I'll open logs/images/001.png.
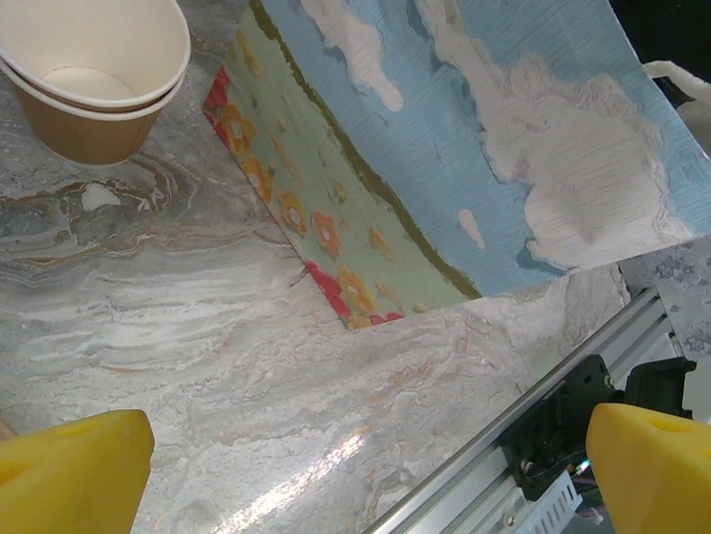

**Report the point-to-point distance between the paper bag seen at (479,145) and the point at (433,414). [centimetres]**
Around 27.1 centimeters

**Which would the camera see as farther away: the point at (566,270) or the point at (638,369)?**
The point at (638,369)

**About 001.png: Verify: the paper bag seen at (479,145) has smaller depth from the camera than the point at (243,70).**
Yes

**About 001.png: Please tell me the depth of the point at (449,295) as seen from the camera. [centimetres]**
Around 25.1 centimeters

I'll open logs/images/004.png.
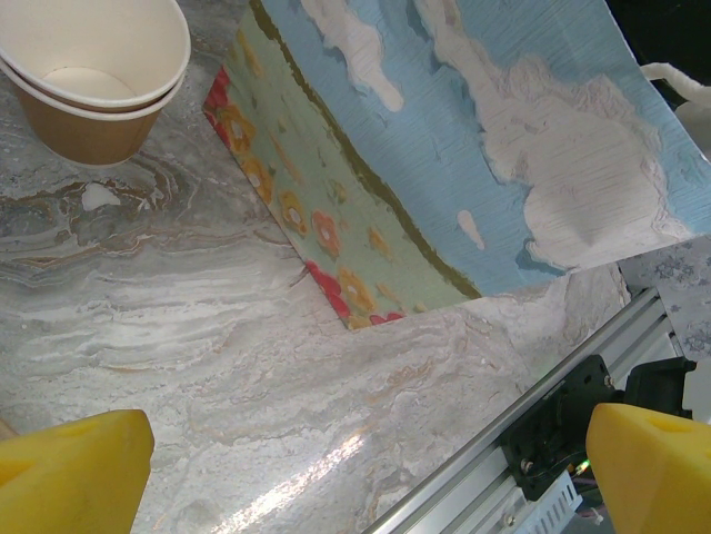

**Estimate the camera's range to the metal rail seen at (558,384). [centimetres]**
Around 47.9 centimeters

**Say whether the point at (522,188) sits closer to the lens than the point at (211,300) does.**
Yes

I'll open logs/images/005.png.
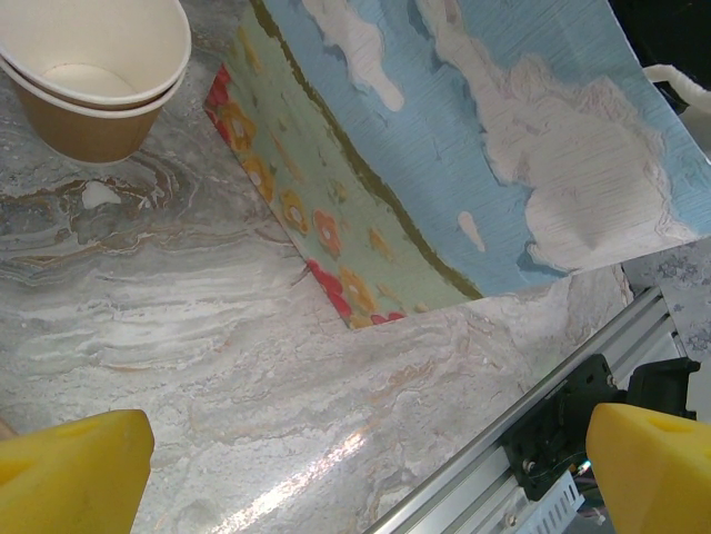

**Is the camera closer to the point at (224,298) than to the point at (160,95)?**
No

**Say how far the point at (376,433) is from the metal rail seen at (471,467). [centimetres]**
Around 10.9 centimeters

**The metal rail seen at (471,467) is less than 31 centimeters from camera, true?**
No

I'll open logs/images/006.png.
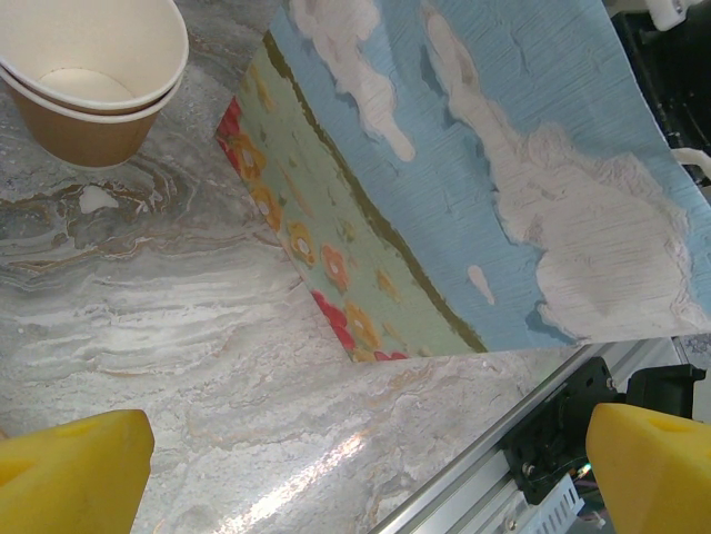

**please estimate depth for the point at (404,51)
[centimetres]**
Around 17.2 centimeters

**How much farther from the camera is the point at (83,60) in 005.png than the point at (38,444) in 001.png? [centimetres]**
19.8 centimeters

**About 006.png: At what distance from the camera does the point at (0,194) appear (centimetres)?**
Around 25.4 centimeters

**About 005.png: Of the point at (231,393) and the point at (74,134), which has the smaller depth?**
The point at (74,134)

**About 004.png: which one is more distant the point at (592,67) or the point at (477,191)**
The point at (477,191)

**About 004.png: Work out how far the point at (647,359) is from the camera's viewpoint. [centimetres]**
Around 59.6 centimeters

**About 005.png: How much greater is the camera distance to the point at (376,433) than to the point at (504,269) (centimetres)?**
Around 14.2 centimeters

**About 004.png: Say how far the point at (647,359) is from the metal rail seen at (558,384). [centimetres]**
Around 21.3 centimeters

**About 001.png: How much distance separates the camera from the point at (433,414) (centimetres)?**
Around 38.6 centimeters

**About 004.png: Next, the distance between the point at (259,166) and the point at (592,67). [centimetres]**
Around 23.7 centimeters

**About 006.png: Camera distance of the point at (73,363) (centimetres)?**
Around 25.4 centimeters

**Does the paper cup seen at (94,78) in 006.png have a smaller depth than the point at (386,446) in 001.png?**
Yes

